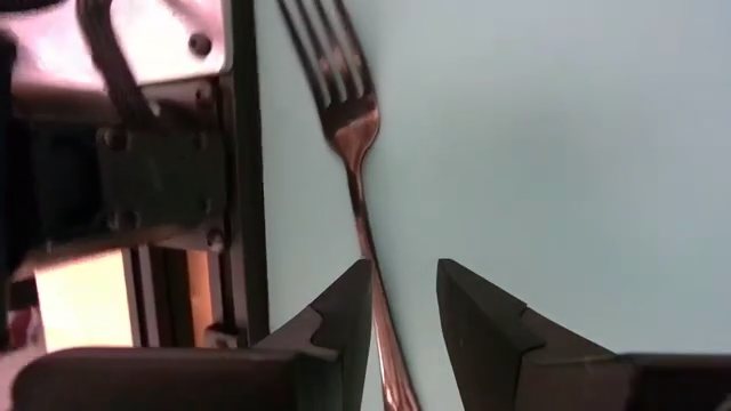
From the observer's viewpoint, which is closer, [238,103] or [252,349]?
[252,349]

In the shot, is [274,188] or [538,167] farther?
[274,188]

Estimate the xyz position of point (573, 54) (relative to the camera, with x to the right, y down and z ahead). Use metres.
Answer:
(0.062, -0.047, 0.111)

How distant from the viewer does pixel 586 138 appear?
4.48 inches

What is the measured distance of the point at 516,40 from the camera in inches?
4.59

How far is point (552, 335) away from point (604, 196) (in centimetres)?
7.2

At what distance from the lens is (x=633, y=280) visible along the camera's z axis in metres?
0.116

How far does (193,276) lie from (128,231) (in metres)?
0.086

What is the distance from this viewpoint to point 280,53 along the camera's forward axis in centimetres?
15.1

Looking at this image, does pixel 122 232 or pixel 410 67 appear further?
pixel 410 67

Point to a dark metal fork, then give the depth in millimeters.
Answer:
(347,126), 144 millimeters

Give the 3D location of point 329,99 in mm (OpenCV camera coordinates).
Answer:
(-15, -43, 145)

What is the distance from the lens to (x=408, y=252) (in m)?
0.144

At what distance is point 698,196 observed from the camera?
0.346ft

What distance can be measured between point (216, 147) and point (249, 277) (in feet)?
0.209

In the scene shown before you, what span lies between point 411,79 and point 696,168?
9.0 cm

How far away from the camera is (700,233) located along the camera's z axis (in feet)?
0.350

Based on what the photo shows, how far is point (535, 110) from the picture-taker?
0.118m
